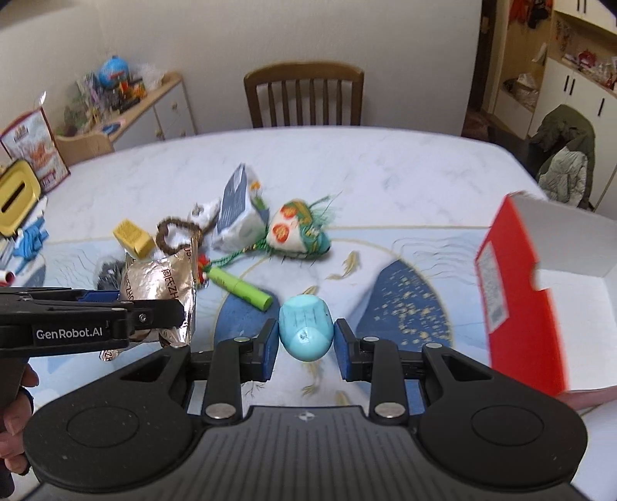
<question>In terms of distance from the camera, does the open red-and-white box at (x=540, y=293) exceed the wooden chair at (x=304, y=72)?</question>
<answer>No</answer>
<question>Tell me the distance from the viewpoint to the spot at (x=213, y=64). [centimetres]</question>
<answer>Maybe 95.4 centimetres.</answer>
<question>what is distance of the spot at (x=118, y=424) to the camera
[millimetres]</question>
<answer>It's 44 millimetres away.</answer>
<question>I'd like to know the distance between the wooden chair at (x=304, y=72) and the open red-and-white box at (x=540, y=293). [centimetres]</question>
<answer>About 104.7 centimetres, straight-line.</answer>
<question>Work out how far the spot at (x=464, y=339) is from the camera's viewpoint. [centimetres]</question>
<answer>The spot at (x=464, y=339) sits about 26.1 centimetres away.</answer>
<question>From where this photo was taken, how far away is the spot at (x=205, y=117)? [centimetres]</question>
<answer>It's 114.3 centimetres away.</answer>
